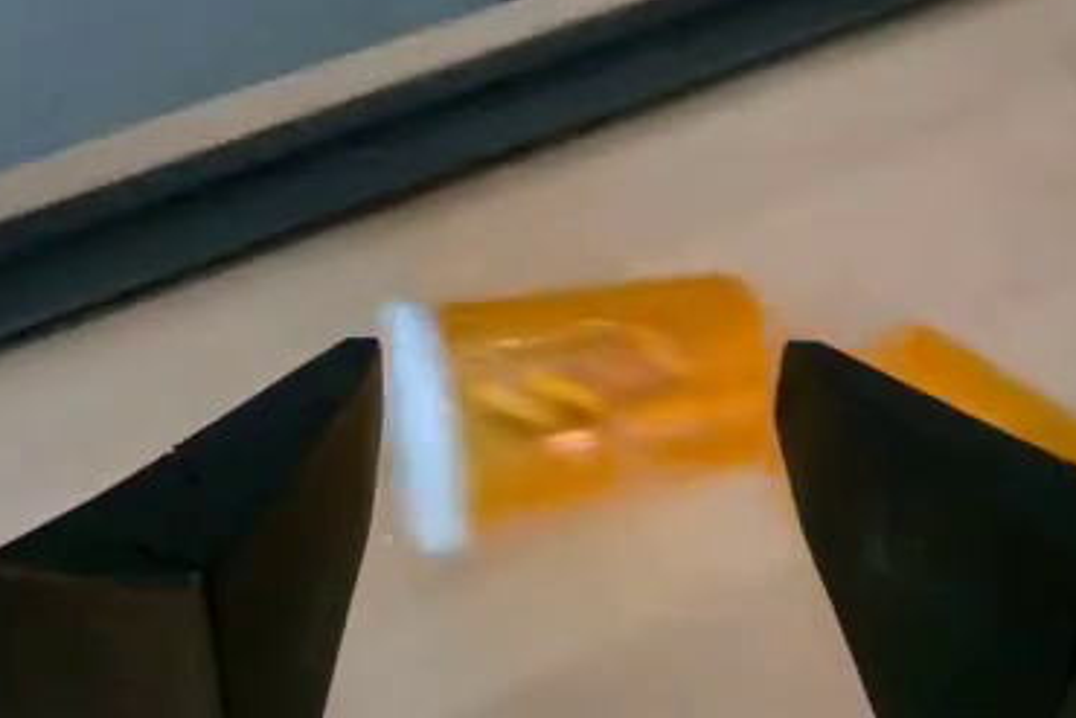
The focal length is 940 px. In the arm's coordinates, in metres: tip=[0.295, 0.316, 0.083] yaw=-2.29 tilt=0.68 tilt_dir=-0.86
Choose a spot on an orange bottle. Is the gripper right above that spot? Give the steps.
Orange bottle: at (580, 396)
Going straight down, the gripper lands at: (525, 438)
Error right in the picture ≈ 0.010 m
Error up in the picture ≈ 0.007 m
Picture right, in the arm's axes = (cos(yaw), sin(yaw)) = (cos(-2.29), sin(-2.29)) = (-0.659, -0.752)
Picture up, in the arm's axes = (-sin(yaw), cos(yaw)) = (0.752, -0.659)
Move = error right × picture right + error up × picture up = 0.010 × (-0.659, -0.752) + 0.007 × (0.752, -0.659) = (-0.001, -0.012) m
New position = tip + move = (0.295, 0.316) + (-0.001, -0.012) = (0.294, 0.304) m
Length of the move = √((-0.001)² + (-0.012)²) = 0.012 m
Lined up (within 0.02 m)? 0.012 < 0.02, so yes
